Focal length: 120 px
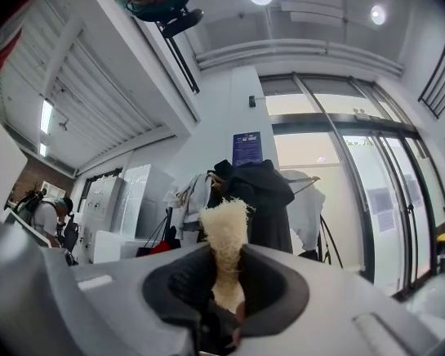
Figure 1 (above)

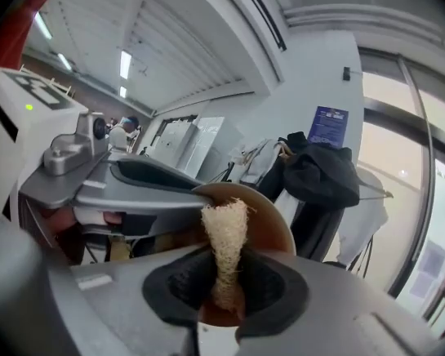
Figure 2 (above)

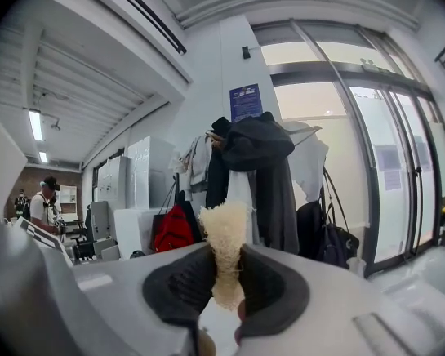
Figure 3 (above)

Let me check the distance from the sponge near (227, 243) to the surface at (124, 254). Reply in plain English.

141.2 cm or so.

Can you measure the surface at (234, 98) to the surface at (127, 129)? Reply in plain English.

Looks like 218.3 cm.

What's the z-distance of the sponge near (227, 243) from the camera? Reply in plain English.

8.6 cm from the camera.

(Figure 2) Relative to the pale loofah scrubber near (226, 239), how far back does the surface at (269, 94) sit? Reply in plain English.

Approximately 127.7 cm.

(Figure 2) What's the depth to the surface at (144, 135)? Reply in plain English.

494.5 cm or so.

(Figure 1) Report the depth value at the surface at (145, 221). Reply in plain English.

The depth is 93.4 cm.

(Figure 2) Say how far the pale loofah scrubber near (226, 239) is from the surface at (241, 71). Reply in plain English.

They're about 178.6 cm apart.

